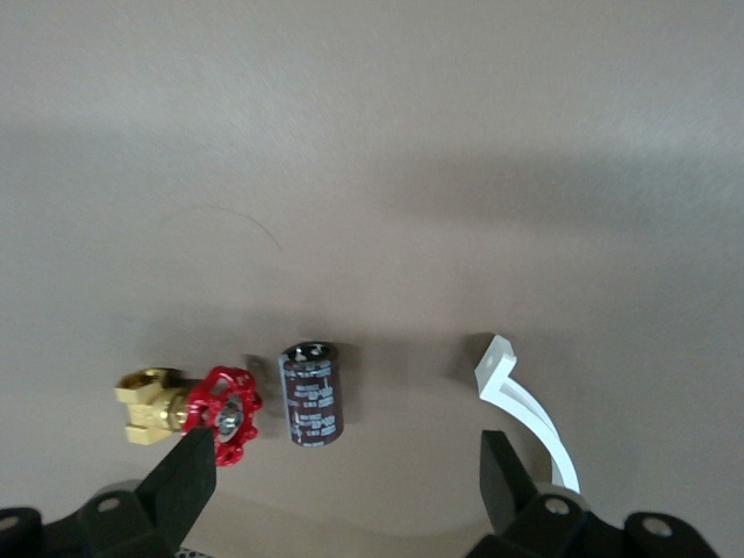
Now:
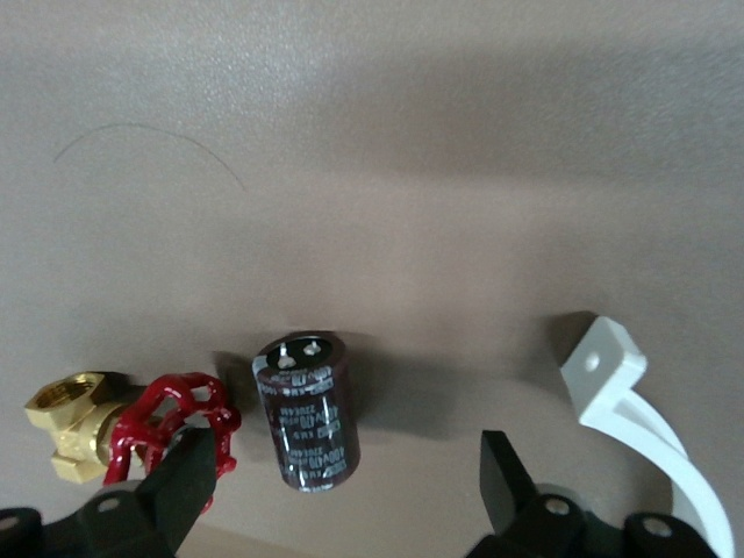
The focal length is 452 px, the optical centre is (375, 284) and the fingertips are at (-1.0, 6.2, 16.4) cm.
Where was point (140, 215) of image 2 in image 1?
[209, 262]
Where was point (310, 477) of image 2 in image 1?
[311, 435]
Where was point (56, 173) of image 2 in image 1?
[159, 234]
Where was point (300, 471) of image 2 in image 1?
[305, 430]
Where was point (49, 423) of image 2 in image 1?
[132, 398]
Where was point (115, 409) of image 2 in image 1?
[178, 392]
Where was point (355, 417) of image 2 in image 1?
[342, 399]
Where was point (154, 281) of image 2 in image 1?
[212, 306]
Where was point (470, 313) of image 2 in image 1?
[417, 331]
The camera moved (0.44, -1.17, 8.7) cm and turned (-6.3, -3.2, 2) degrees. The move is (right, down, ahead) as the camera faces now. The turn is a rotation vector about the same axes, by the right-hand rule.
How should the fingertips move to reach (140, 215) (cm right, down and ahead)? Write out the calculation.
In image 1: (209, 262)
Lens distortion: small
With the camera's turn undone = (209, 262) rotated by (6.3, 3.2, -2) degrees = (234, 218)
Disparity in x = 234 - 140 = 94 px
Pixels from centre = 234 - 375 = -141 px
Depth = (focal length × move right - pixels from centre × move ahead) / disparity = (452 × 0.44 - (-141) × 8.7) / 94 = (198.88 - (-1226.7)) / 94 = 1425.58 / 94 = 15.2 cm
Right of the camera = (x - centre x) × depth / focal length = (140 - 375) × 15.2 / 452 = -7.9 cm
Down from the camera = (y - centre y) × depth / focal length = (215 - 284) × 15.2 / 452 = -2.3 cm
Offset = (right, down, depth) - fingertips = (-7.9, -2.3, 15.2) - (-1.0, 6.2, 16.4) = (-6.9, -8.5, -1.2) cm
Would closing now pinch that exact spot? no
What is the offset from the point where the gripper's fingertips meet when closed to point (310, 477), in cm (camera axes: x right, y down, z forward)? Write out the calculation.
In image 1: (311, 435)
Lens distortion: small
With the camera's turn undone = (311, 435) rotated by (6.3, 3.2, -2) degrees = (342, 382)
Disparity in y = 382 - 477 = -95 px
Pixels from centre = 382 - 284 = 98 px
Depth = (focal length × move down - pixels from centre × move ahead) / disparity = (452 × (-1.17) - 98 × 8.7) / (-95) = (-528.84 - 852.6) / (-95) = -1381.44 / (-95) = 14.5 cm
Right of the camera = (x - centre x) × depth / focal length = (310 - 375) × 14.5 / 452 = -2.1 cm
Down from the camera = (y - centre y) × depth / focal length = (477 - 284) × 14.5 / 452 = 6.2 cm
Offset = (right, down, depth) - fingertips = (-2.1, 6.2, 14.5) - (-1.0, 6.2, 16.4) = (-1.1, 0.0, -1.9) cm
Would closing now pinch that exact spot? yes
